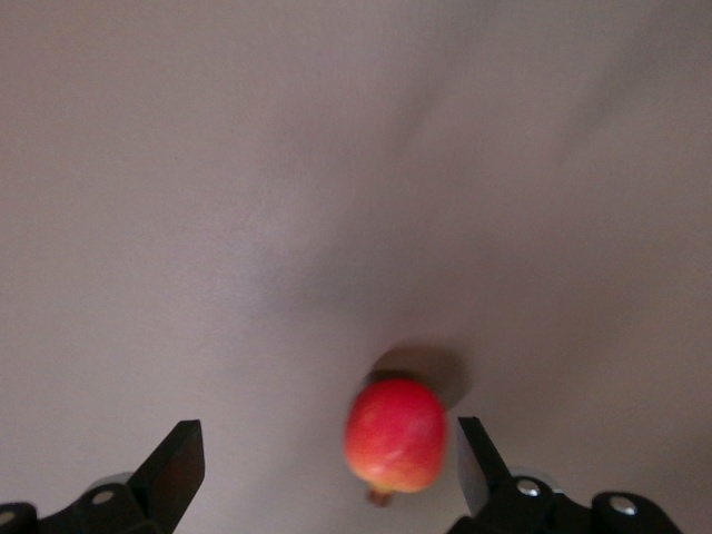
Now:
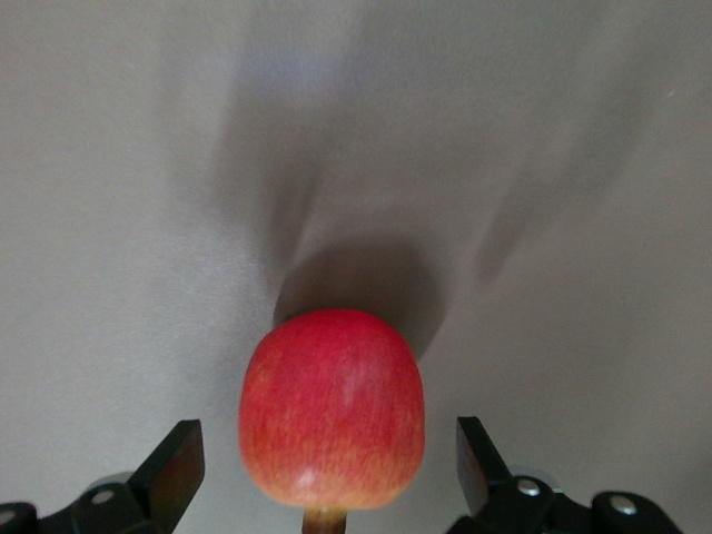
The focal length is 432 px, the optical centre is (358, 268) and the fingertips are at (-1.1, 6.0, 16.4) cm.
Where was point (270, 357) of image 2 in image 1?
[375, 405]
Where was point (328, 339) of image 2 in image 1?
[405, 404]
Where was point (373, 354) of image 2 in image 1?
[425, 416]
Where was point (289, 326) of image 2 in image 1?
[384, 390]
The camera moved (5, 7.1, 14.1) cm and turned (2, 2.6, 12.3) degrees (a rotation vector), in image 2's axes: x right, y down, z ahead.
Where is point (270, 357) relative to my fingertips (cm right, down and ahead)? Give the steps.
In image 1: (375, 405)
Lens distortion: small
Corrected for the turn = (375, 405) rotated by (-2, -2.6, -12.3) degrees = (386, 417)
Shift in x = 386 − 270 = 116 px
Pixels from centre = 386 − 358 = 28 px
Depth = (focal length × move right − pixels from centre × move ahead) ÷ shift = (432 × 5 − 28 × 14.1) ÷ 116 = (2160 − 394.8) ÷ 116 = 1765.2 ÷ 116 = 15.2 cm
Right of the camera = (x − centre x) × depth ÷ focal length = (270 − 358) × 15.2 ÷ 432 = -3.1 cm
Down from the camera = (y − centre y) × depth ÷ focal length = (357 − 268) × 15.2 ÷ 432 = 3.1 cm
Offset = (right, down, depth) − fingertips = (-3.1, 3.1, 15.2) − (-1.1, 6.0, 16.4) = (-2.0, -2.9, -1.2) cm
Between the fingers? no
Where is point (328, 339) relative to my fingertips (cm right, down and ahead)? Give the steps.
In image 1: (405, 404)
Lens distortion: small
Corrected for the turn = (405, 404) rotated by (-2, -2.6, -12.3) degrees = (415, 409)
Shift in x = 415 − 328 = 87 px
Pixels from centre = 415 − 358 = 57 px
Depth = (focal length × move right − pixels from centre × move ahead) ÷ shift = (432 × 5 − 57 × 14.1) ÷ 87 = (2160 − 803.7) ÷ 87 = 1356.3 ÷ 87 = 15.6 cm
Right of the camera = (x − centre x) × depth ÷ focal length = (328 − 358) × 15.6 ÷ 432 = -1.1 cm
Down from the camera = (y − centre y) × depth ÷ focal length = (339 − 268) × 15.6 ÷ 432 = 2.6 cm
Offset = (right, down, depth) − fingertips = (-1.1, 2.6, 15.6) − (-1.1, 6.0, 16.4) = (0.0, -3.4, -0.8) cm
Between the fingers? no
